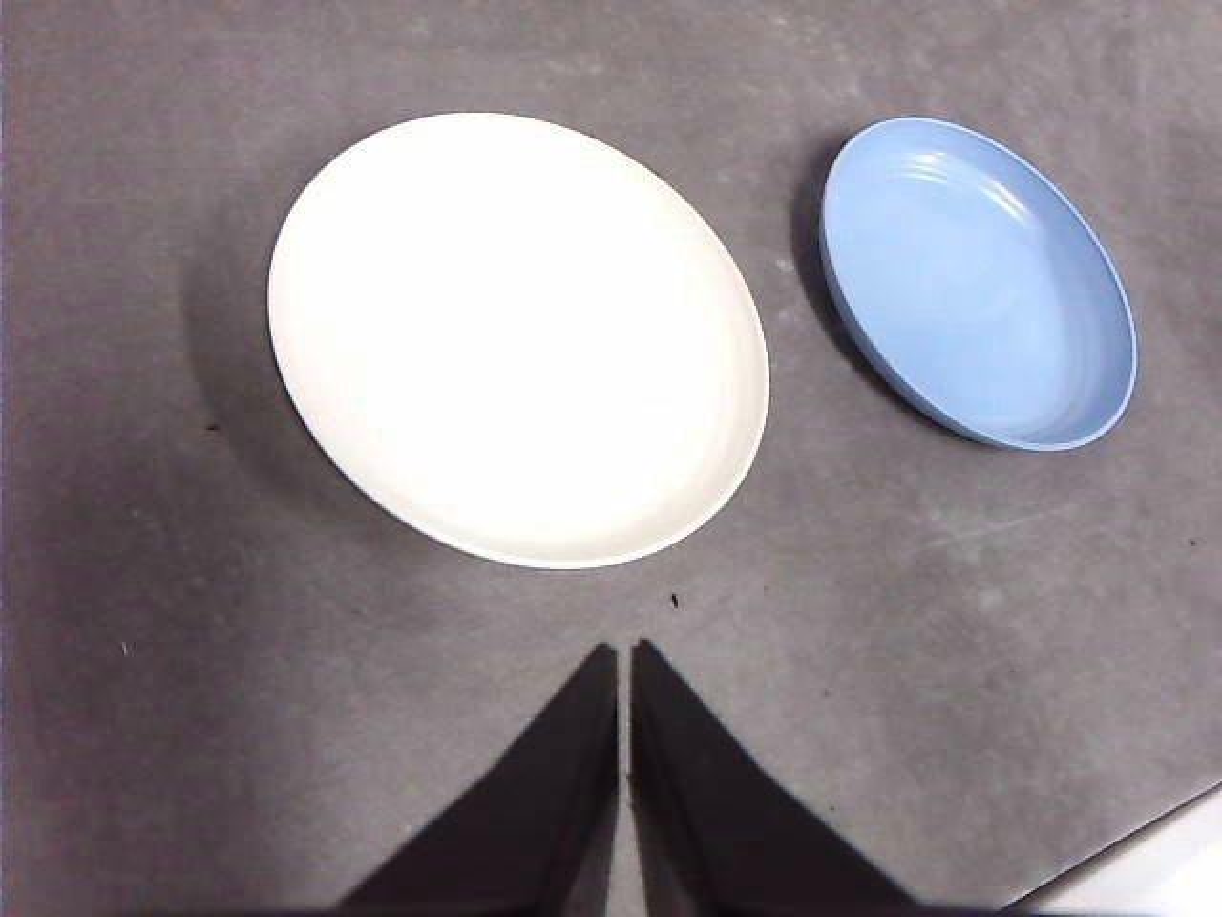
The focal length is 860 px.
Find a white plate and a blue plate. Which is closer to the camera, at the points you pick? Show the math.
White plate: at (518, 335), depth ≈ 36.8 cm
Blue plate: at (978, 279), depth ≈ 48.8 cm
Compare the depths: 36.8 < 48.8
Answer: white plate
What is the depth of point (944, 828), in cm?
35.6
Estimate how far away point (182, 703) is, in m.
0.272
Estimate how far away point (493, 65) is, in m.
0.420
